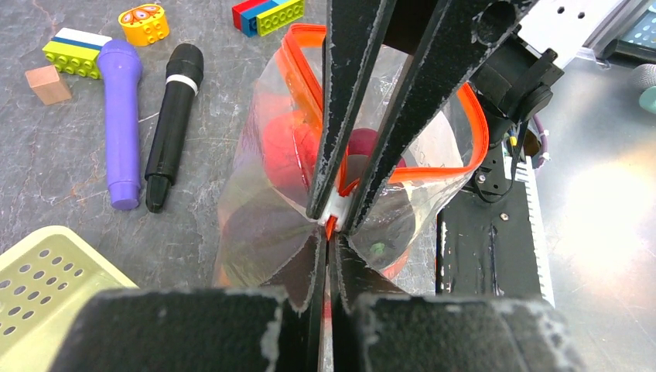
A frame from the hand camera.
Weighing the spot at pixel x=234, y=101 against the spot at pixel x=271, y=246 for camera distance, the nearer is the spot at pixel x=271, y=246.
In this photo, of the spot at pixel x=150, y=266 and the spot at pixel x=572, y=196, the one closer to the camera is the spot at pixel x=150, y=266.
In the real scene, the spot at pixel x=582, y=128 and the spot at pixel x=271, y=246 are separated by 56.0 centimetres, point to point.
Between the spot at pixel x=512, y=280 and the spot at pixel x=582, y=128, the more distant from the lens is the spot at pixel x=582, y=128.
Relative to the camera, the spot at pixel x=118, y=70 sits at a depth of 40.2 centimetres.
